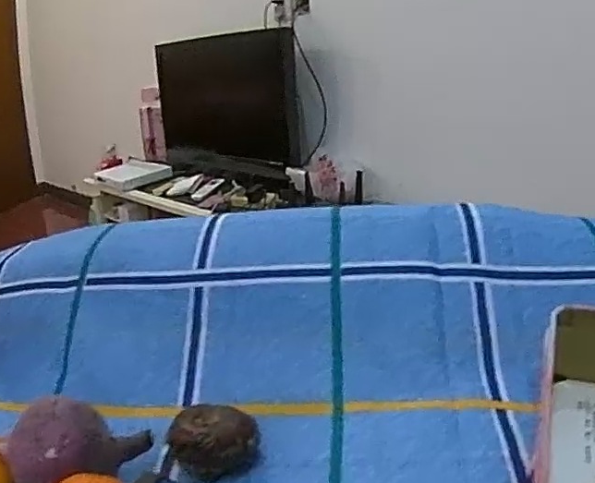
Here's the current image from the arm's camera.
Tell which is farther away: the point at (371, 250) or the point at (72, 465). The point at (371, 250)
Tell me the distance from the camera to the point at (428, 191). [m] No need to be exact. 1.57m
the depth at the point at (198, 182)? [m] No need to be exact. 2.02m
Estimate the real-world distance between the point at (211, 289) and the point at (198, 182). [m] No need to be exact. 1.75m
